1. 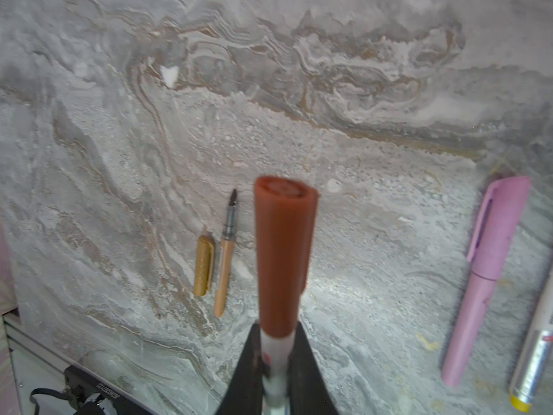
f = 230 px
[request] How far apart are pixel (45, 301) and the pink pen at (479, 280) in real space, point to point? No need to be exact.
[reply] ~0.56 m
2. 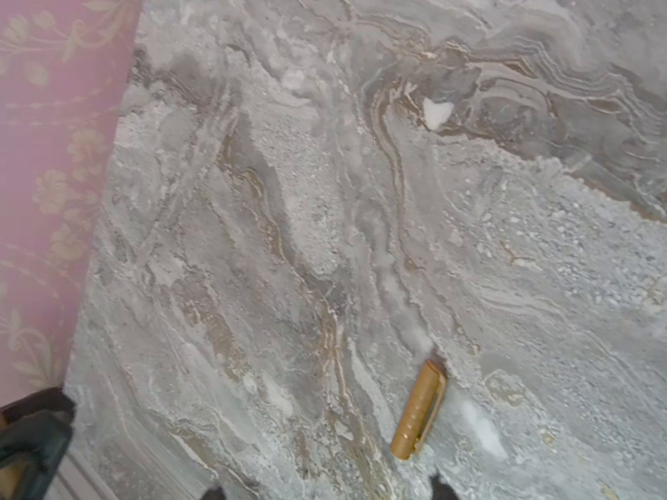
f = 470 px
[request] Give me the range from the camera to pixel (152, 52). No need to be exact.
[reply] ~0.49 m
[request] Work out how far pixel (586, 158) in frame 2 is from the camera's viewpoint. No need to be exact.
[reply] ~0.25 m
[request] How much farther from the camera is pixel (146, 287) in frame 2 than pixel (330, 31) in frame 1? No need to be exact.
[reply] 0.31 m
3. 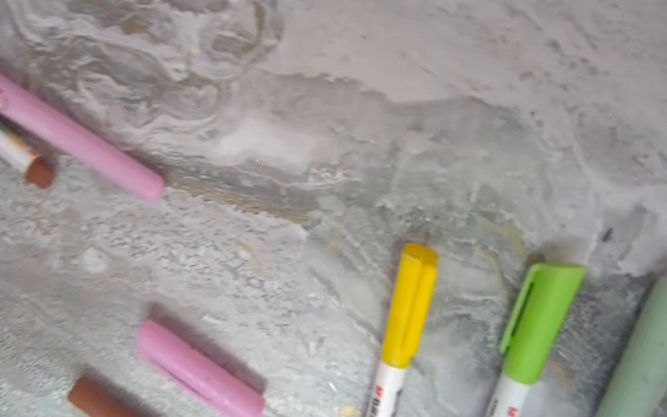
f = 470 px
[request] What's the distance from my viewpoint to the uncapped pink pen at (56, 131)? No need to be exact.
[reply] ~0.15 m
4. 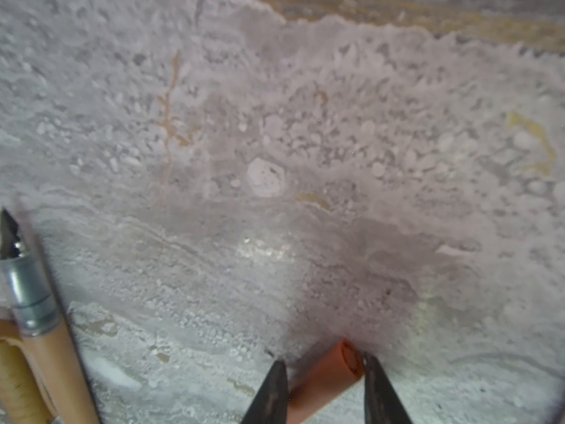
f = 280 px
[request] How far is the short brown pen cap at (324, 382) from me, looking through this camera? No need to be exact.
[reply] ~0.09 m
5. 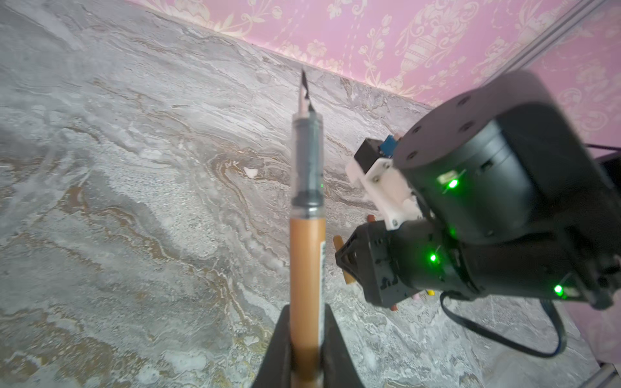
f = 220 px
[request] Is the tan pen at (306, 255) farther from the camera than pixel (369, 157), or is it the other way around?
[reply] pixel (369, 157)
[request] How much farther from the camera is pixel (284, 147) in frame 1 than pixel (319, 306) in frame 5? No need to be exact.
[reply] 0.11 m
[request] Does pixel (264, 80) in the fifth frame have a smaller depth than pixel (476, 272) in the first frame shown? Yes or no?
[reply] no
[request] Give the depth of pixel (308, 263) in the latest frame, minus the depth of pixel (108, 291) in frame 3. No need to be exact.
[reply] -0.11 m
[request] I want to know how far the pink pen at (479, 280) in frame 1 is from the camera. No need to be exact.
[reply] ~0.15 m
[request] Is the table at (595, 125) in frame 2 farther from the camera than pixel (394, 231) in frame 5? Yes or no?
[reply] yes
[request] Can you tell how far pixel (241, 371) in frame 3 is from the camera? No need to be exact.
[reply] ~0.19 m
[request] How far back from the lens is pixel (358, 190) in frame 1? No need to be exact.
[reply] ~0.17 m
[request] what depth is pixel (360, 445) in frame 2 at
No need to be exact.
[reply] ~0.31 m
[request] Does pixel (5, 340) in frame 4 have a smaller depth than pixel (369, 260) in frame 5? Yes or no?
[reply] yes
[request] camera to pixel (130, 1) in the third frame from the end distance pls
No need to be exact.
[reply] ~0.16 m
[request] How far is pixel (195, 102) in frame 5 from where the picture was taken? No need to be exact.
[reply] ~0.35 m
